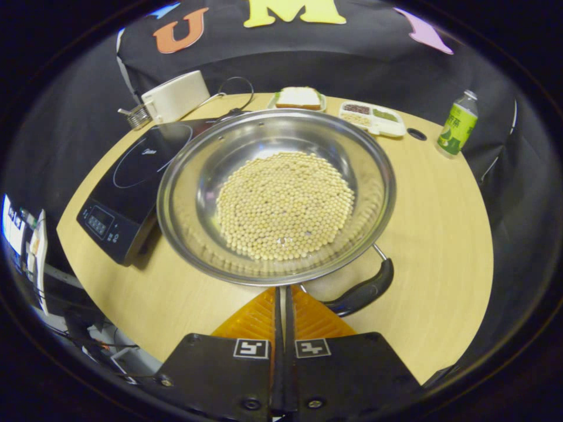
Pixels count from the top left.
What's the camera's distance to pixel (256, 337), in inches? Return JSON.
Answer: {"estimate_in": 3.0}
Tell me how far into the scene pixel (243, 218) sits, measured from the camera. In inches, please. Return JSON.
Answer: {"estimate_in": 8.3}
Could you work out the distance between pixel (133, 199) and pixel (202, 82), in inches? Return JSON.
Answer: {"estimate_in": 22.4}
How far off is pixel (284, 91) from whoever took this picture, in inches? Return JSON.
Answer: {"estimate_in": 17.1}
Who is nearer to the camera, pixel (324, 160) or pixel (202, 82)? Return JSON.
Answer: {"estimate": "pixel (324, 160)"}
Depth estimate for pixel (133, 199), please. In inches, please. Return JSON.
Answer: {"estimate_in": 8.9}
Tell me how far into the scene pixel (135, 217) sits, measured from the camera. In inches, please. Return JSON.
Answer: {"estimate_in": 8.2}
how far between pixel (324, 160) and pixel (284, 91)
In inches, please. Return JSON.
Answer: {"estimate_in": 14.6}
